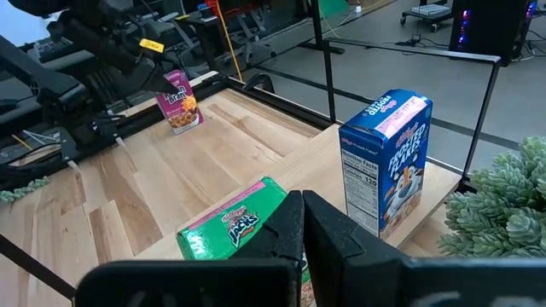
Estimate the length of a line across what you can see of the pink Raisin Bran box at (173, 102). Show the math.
Real size ≈ 7.6 cm
Edge pixels: (161, 109), (193, 93)
Size in the image = sqrt((193 - 161)^2 + (109 - 93)^2) = 36 px
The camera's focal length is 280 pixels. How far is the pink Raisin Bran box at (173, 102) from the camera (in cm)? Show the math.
Depth = focal length * real size / size in the image = 280 * 7.6 / 36 = 59.1 cm
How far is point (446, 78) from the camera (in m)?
2.428
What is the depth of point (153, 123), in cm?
71.5
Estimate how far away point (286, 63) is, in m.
3.553
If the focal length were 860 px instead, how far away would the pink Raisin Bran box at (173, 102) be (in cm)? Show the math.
Depth = focal length * real size / size in the image = 860 * 7.6 / 36 = 181.6 cm
